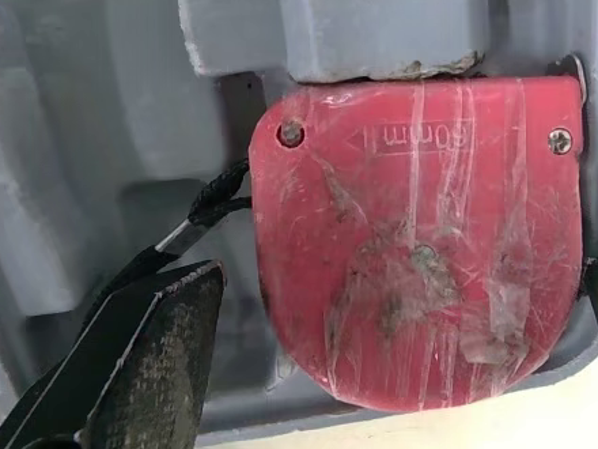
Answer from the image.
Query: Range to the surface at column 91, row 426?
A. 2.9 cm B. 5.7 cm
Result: B.
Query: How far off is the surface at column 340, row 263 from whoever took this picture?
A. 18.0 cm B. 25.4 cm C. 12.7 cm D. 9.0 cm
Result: D.
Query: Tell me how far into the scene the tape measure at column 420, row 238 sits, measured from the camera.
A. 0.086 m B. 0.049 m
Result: A.
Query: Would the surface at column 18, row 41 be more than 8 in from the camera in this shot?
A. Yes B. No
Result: B.
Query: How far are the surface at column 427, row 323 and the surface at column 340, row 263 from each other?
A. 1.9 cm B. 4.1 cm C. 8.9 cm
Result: A.
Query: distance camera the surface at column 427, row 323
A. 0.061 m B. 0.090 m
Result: B.
